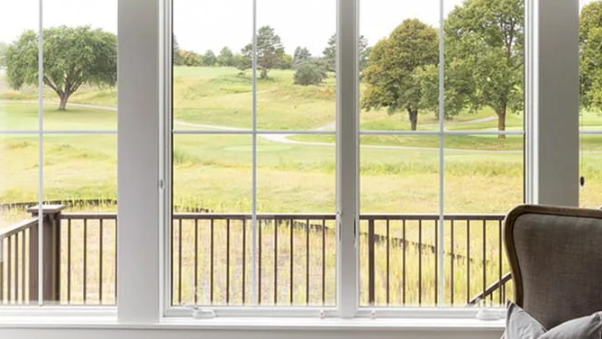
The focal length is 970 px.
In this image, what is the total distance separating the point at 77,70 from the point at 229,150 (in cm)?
76

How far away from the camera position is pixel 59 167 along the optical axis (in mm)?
4360

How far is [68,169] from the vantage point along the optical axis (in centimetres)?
436

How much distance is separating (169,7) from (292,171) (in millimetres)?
899

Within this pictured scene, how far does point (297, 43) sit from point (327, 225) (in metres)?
0.82

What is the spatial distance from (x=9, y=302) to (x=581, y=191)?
2.60m

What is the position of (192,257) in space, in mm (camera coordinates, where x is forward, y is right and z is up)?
(4336, -485, -393)

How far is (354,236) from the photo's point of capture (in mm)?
4282

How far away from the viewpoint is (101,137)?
14.3 feet

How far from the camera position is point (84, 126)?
171 inches

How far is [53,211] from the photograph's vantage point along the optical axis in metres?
4.36

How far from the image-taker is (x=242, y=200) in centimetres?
432

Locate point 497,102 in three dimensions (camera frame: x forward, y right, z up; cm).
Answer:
(426, 86, 30)

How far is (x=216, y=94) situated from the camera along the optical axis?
4325 millimetres

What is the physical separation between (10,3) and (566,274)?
265 centimetres

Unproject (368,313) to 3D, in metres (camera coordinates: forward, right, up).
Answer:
(4.30, 0.30, -0.64)

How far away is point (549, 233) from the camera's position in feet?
11.9

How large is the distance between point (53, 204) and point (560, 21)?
92.9 inches
